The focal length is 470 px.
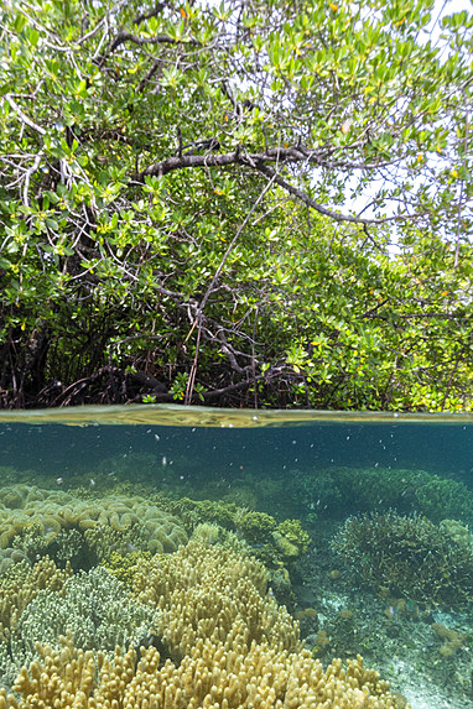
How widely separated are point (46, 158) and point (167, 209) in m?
1.33

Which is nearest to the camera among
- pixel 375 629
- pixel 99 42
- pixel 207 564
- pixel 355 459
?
pixel 99 42

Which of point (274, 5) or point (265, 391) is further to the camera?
point (265, 391)

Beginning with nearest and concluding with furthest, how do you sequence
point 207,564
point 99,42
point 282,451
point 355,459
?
point 99,42 < point 207,564 < point 282,451 < point 355,459

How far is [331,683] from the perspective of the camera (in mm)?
4116

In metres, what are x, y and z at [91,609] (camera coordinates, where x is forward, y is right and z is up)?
(5.41, -1.79, -3.13)

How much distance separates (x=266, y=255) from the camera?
6109mm

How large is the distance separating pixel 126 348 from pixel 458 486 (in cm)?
1233

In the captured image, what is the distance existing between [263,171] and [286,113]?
835 mm

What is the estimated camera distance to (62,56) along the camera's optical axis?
179 inches

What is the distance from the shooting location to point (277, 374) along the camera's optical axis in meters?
6.89

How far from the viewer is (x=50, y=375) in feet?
25.7

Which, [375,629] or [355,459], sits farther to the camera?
[355,459]

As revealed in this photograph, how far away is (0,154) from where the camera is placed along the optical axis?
4.21 m

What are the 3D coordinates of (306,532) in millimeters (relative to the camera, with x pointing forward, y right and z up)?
(9834, 1462, -3839)

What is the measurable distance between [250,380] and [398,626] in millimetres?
4817

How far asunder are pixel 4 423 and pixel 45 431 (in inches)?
40.7

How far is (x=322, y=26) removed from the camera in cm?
540

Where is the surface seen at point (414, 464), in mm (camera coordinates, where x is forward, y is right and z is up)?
(23872, 8894, -5673)

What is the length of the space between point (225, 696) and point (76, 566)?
13.4ft

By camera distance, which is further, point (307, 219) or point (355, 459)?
point (355, 459)

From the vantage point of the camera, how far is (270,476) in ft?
54.0

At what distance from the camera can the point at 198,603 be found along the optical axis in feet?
17.6
